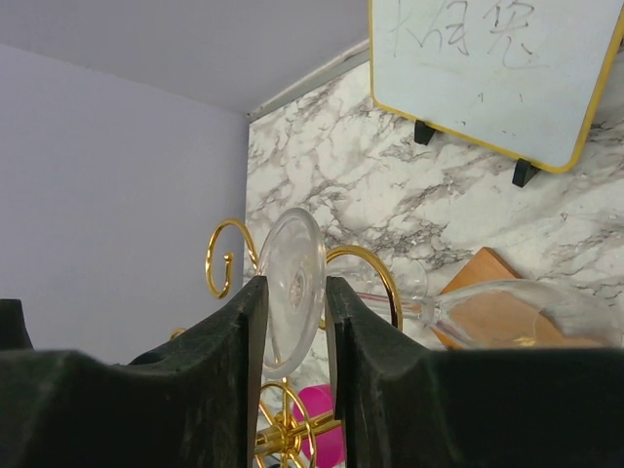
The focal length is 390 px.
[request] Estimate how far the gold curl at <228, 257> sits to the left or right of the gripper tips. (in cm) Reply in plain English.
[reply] Just about 4.3 cm to the left.
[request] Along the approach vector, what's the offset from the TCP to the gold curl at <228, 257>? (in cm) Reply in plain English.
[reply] 5.4 cm along the approach axis.
